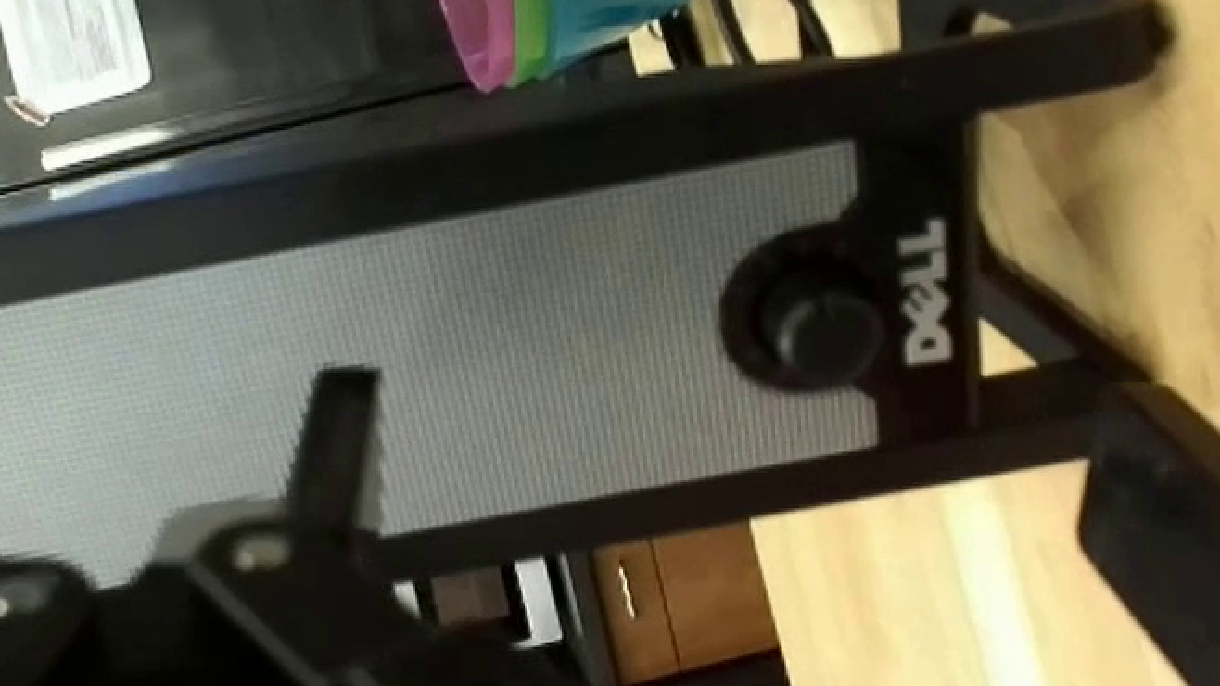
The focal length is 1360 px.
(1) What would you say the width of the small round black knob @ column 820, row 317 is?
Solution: 1.5 cm
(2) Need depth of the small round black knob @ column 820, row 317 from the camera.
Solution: 17.0 cm
